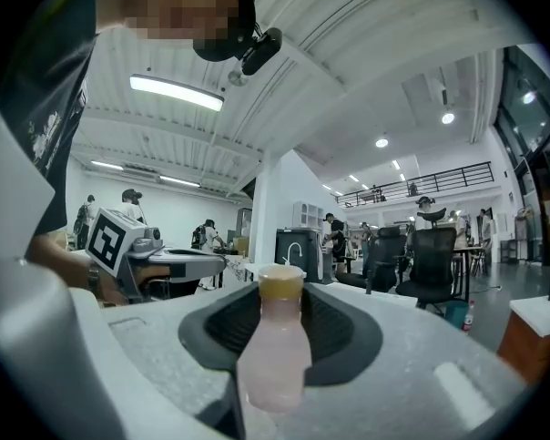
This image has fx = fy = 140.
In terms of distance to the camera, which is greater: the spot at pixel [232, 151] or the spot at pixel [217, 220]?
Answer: The spot at pixel [217, 220].
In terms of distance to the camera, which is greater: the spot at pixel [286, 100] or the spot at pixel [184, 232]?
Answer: The spot at pixel [184, 232].
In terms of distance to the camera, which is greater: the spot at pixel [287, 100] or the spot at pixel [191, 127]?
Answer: The spot at pixel [191, 127].
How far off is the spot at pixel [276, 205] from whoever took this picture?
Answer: About 227 centimetres.
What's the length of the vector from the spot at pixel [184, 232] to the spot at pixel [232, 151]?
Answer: About 360 centimetres.
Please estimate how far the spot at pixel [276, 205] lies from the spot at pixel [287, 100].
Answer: About 156 centimetres.
